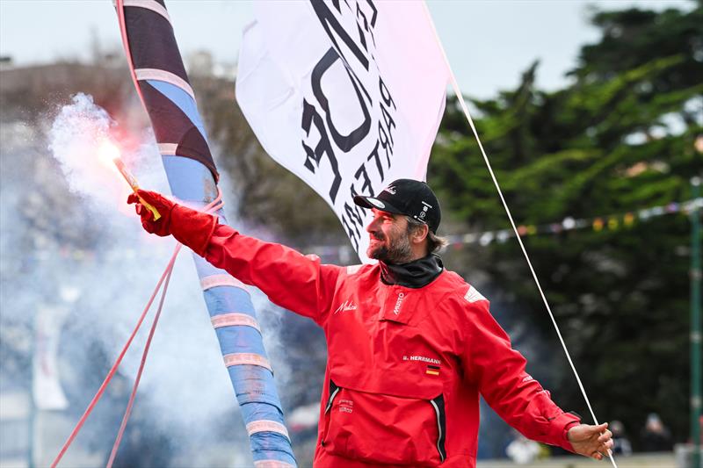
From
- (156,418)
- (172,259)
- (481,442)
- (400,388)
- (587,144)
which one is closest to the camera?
(400,388)

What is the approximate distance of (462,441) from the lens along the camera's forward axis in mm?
7133

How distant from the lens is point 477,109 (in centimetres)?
4953

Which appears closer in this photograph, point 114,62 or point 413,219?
point 413,219

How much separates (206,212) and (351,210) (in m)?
1.81

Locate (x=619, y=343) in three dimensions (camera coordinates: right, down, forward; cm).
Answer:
(613, 251, 4494)

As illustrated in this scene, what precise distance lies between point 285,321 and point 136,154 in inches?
165

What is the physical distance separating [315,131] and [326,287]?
84.6 inches

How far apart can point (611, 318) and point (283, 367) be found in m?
33.4

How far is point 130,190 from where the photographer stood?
27.3 ft

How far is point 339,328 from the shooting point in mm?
7227

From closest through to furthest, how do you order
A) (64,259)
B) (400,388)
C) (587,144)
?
(400,388)
(64,259)
(587,144)

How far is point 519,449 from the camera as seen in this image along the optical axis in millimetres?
38406

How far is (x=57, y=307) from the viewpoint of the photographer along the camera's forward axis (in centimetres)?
2494

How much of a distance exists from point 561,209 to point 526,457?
854cm

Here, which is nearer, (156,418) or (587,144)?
(156,418)

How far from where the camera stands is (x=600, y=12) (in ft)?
186

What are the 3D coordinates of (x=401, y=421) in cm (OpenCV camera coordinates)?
(17, 65, 680)

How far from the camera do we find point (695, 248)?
3503cm

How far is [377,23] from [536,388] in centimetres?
267

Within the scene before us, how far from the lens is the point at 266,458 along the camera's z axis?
8367 mm

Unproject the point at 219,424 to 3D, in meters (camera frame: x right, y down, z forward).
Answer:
(-0.89, 1.28, 13.23)
